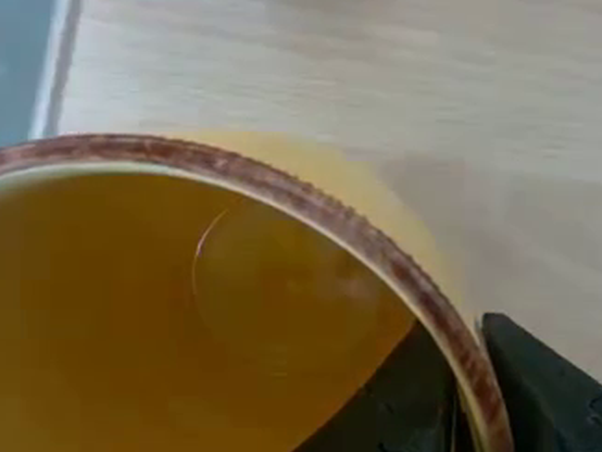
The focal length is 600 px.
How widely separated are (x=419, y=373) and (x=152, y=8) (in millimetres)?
166

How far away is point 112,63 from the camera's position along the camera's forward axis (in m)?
0.204

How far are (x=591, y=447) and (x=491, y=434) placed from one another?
0.052 ft

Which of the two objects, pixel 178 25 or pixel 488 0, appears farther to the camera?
pixel 178 25

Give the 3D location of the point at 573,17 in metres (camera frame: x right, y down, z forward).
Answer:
(0.079, -0.062, 0.165)

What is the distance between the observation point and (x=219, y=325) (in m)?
0.148

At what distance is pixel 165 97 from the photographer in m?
0.197

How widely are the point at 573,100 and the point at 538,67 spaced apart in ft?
0.047

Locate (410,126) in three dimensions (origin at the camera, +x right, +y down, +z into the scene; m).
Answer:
(0.032, -0.029, 0.174)

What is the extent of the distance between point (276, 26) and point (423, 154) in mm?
61

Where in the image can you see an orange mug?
[147, 356]

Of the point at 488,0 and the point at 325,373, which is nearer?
the point at 325,373

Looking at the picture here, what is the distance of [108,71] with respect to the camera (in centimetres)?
20.4

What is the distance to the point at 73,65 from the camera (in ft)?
0.686

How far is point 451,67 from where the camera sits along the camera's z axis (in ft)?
0.567

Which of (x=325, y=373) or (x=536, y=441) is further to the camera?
(x=325, y=373)

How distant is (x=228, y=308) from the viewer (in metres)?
0.147

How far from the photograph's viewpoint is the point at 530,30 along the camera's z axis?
16.8 centimetres
